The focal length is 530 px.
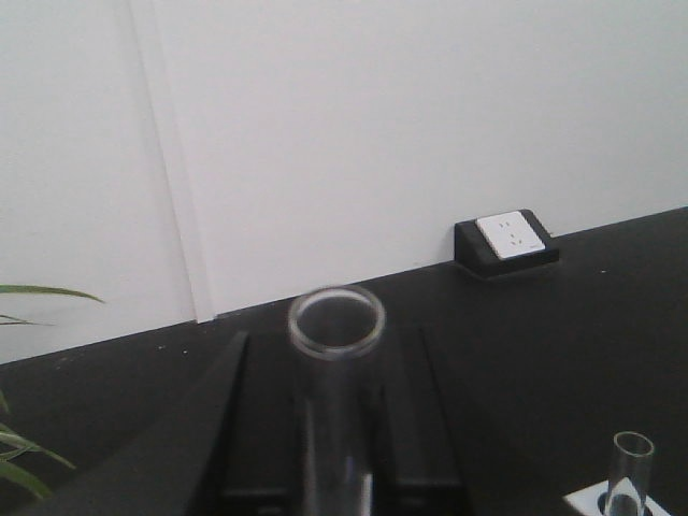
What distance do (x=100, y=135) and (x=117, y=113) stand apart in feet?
0.119

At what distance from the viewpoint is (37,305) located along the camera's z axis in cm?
71.9

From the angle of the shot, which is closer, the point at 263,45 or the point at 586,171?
the point at 263,45

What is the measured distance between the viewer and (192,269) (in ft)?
2.529

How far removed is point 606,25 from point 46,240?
3.020 feet

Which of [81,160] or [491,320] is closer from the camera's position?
[81,160]

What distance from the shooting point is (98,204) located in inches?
27.71

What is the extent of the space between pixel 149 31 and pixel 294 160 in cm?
25.0

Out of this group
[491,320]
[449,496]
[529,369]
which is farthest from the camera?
[491,320]

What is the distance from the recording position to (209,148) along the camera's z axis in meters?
0.731

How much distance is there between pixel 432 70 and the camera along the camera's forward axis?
80.8cm

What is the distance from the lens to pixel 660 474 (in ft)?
1.540

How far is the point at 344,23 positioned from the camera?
29.22 inches

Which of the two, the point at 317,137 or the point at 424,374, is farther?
the point at 317,137

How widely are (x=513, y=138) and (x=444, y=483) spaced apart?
892 mm

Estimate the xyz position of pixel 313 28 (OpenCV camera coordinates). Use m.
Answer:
(-0.026, -0.285, 0.730)

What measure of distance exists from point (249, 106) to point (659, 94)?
2.459 ft

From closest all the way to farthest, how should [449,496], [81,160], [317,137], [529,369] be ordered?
[449,496], [529,369], [81,160], [317,137]

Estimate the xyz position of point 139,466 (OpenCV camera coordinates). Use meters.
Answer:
(-0.026, 0.031, 0.072)

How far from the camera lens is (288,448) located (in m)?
0.084

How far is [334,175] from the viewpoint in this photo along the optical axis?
80.7cm

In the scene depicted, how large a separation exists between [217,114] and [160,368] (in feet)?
1.125

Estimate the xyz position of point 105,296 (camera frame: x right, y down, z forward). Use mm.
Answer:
(-317, 83, 747)
